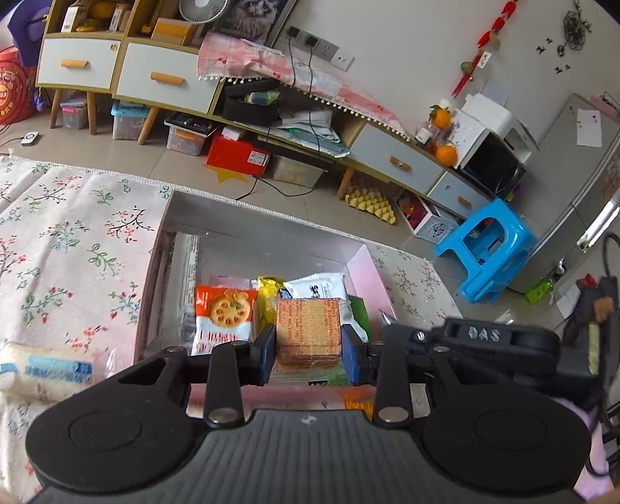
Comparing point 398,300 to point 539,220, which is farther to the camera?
point 539,220

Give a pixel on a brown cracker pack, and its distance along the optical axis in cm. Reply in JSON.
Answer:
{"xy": [307, 330], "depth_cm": 14.1}

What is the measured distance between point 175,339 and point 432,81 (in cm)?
146.5

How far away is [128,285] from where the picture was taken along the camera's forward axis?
0.726 feet

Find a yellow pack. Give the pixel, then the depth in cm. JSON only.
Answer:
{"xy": [267, 298], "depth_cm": 26.2}

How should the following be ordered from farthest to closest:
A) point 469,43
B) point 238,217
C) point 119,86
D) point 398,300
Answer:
point 469,43, point 119,86, point 398,300, point 238,217

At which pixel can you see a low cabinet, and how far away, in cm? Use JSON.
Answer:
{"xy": [162, 81], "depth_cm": 71.2}

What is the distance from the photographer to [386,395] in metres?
0.068

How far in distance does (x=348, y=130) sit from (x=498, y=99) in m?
0.973

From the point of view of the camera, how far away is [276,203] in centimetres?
101.8

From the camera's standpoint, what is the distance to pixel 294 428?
0.184 ft

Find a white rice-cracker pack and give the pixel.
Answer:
[42, 374]

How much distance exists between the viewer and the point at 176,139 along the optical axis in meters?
0.916

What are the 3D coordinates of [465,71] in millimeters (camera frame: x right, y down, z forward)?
(776, -947, 1025)

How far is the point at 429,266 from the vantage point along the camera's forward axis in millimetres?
525

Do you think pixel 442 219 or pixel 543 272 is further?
pixel 543 272

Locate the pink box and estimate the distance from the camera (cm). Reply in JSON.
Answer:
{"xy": [371, 271], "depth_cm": 35.0}

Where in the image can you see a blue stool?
(488,248)

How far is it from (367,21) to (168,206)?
1209 mm

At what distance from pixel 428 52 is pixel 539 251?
1.448 metres

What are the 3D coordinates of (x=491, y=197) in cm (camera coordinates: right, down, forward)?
(98.6, -35.3, 129.5)

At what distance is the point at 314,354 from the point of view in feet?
0.441

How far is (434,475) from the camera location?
1.56 inches
